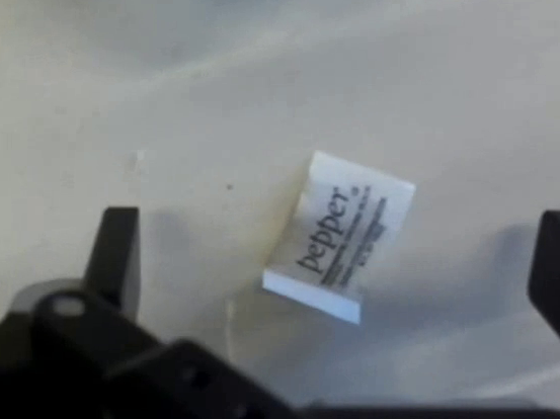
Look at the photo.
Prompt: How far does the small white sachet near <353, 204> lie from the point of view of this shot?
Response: The small white sachet near <353, 204> sits about 17.0 centimetres away.

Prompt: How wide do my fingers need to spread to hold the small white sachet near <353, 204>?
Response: My estimate is 2.2 centimetres.

